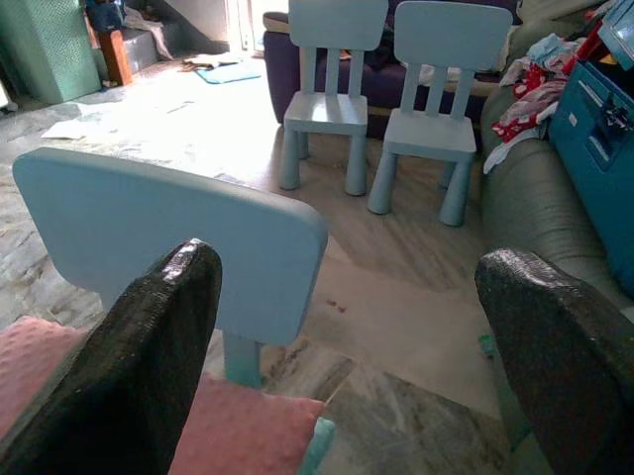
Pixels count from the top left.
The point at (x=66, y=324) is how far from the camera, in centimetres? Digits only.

102.3

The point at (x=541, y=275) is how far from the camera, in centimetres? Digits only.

8.0

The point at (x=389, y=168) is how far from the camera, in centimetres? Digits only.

134.1

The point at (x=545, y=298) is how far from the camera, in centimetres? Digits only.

7.4

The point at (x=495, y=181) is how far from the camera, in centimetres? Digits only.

104.2

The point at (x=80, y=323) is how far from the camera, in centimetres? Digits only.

102.8

